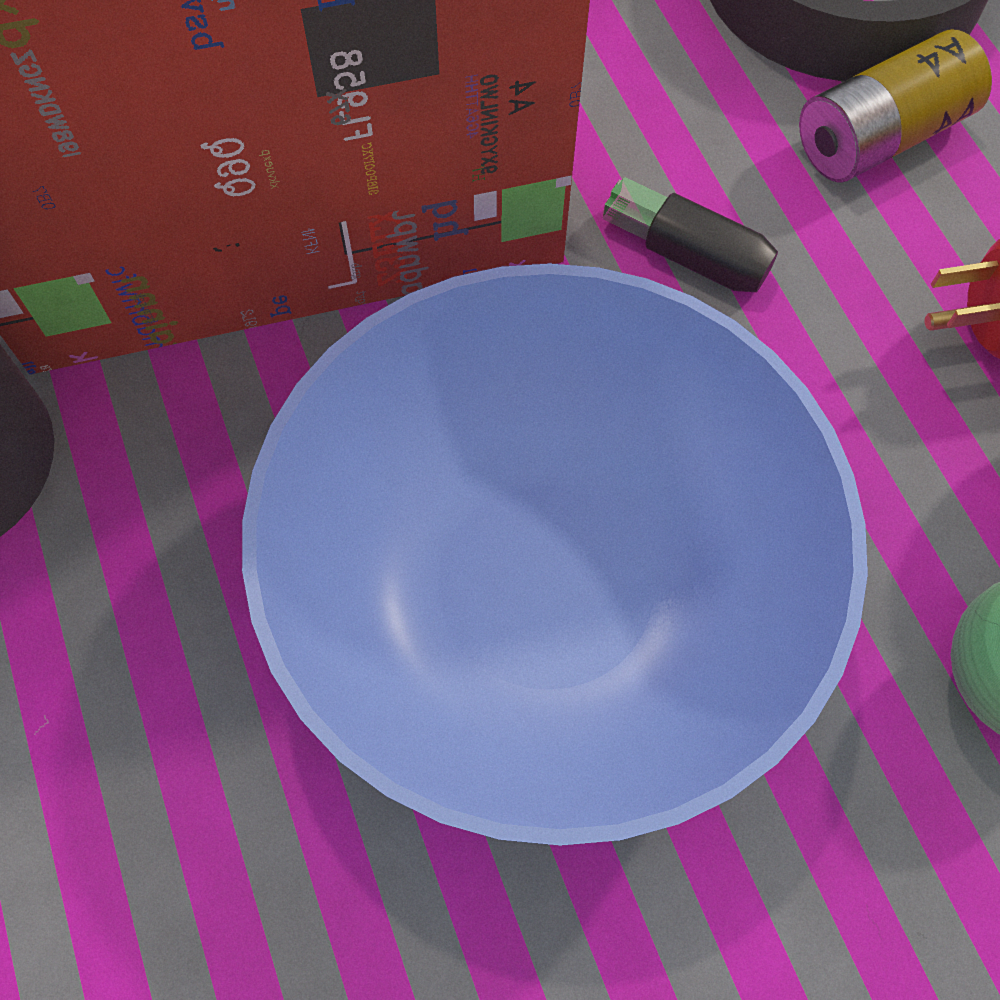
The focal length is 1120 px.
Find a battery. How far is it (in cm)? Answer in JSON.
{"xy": [895, 105], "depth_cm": 31.7}
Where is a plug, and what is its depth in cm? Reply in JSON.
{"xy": [692, 235], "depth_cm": 31.1}
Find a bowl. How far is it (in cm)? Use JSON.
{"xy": [554, 554], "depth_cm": 28.3}
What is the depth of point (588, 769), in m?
0.25
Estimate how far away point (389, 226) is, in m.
0.29
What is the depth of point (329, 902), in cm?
25.2
